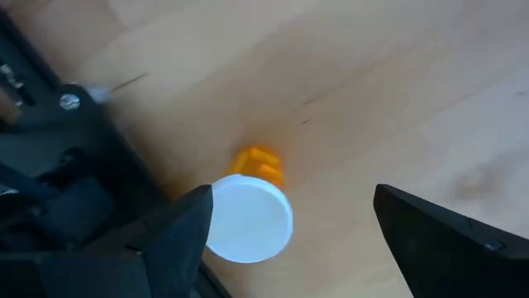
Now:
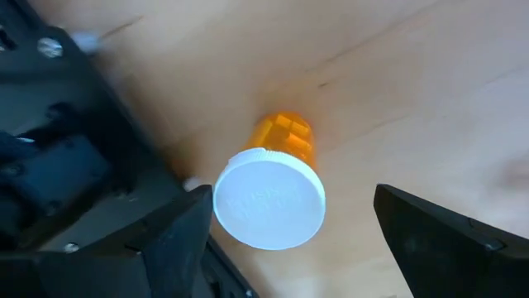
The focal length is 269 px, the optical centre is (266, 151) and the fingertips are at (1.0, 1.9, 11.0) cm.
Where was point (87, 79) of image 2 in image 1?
[100, 127]
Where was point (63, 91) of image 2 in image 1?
[76, 138]
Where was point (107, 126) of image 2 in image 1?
[115, 168]
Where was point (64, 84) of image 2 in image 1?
[77, 133]
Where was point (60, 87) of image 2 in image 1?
[74, 135]
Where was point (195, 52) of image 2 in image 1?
[193, 101]
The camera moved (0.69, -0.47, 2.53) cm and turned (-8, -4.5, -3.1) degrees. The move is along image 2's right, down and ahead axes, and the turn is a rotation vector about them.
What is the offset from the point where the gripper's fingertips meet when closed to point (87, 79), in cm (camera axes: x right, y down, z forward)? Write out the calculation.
In image 1: (100, 127)
Lens distortion: small
Without the rotation = (100, 127) rotated by (8, 4.5, 3.1) degrees = (127, 82)
Shift in x = 127 - 87 = 40 px
Pixels from centre = 127 - 266 = -139 px
Depth = (focal length * move right - pixels from centre * move ahead) / shift = (269 * 0.69 - (-139) * 2.53) / 40 = (185.61 - (-351.67)) / 40 = 537.28 / 40 = 13.4 cm
Right of the camera: about -9.1 cm
Down from the camera: about -3.7 cm
From the fingertips = (right, down, depth) - fingertips = (-9.1, -3.7, 13.4) - (1.0, 1.9, 11.0) = (-10.1, -5.6, 2.4) cm
Is that point where the fingertips would close? no
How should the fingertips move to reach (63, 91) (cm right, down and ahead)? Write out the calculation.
In image 1: (76, 138)
Lens distortion: small
Without the rotation = (76, 138) rotated by (8, 4.5, 3.1) degrees = (105, 92)
Shift in x = 105 - 63 = 42 px
Pixels from centre = 105 - 266 = -161 px
Depth = (focal length * move right - pixels from centre * move ahead) / shift = (269 * 0.69 - (-161) * 2.53) / 42 = (185.61 - (-407.33)) / 42 = 592.94 / 42 = 14.1 cm
Right of the camera: about -10.9 cm
Down from the camera: about -3.2 cm
From the fingertips = (right, down, depth) - fingertips = (-10.9, -3.2, 14.1) - (1.0, 1.9, 11.0) = (-11.9, -5.1, 3.1) cm
Is that point where the fingertips would close? no
